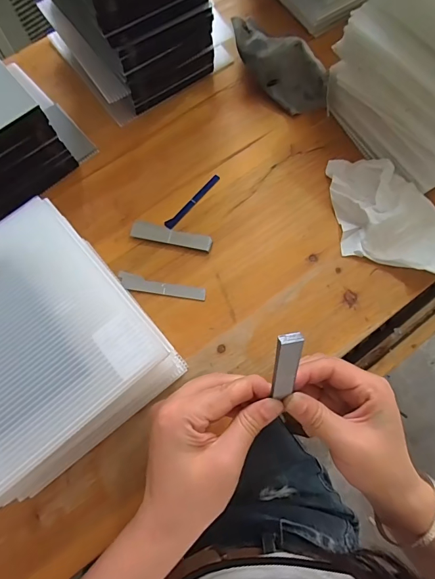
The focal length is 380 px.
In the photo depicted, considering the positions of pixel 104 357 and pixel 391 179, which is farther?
pixel 391 179

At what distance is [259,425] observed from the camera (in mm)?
268

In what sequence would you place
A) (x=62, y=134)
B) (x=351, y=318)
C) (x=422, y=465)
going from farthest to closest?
(x=422, y=465) → (x=62, y=134) → (x=351, y=318)

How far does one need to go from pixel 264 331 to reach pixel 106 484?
0.187 metres

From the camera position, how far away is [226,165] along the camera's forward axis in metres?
0.411

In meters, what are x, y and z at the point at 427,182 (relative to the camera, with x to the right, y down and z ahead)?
(0.200, -0.102, 0.365)

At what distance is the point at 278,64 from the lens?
406mm

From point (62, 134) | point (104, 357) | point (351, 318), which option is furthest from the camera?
point (62, 134)

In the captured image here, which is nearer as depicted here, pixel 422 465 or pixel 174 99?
pixel 174 99

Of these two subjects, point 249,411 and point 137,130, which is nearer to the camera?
point 249,411

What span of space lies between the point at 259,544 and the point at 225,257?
301 millimetres

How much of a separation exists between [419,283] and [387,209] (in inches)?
3.07

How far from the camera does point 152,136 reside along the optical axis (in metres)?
0.419

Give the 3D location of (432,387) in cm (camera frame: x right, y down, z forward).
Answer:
(59.8, 27.3, 106.4)

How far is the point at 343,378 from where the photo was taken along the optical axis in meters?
0.279

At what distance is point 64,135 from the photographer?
0.410 meters

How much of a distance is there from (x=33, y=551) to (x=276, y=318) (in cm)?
27.8

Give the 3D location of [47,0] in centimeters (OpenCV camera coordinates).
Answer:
(-18.4, -31.3, 41.4)

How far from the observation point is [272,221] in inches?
15.33

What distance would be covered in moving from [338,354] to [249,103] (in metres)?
0.291

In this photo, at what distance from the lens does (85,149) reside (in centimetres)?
40.9

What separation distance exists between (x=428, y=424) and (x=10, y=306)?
1118mm

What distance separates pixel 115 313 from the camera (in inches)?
10.33
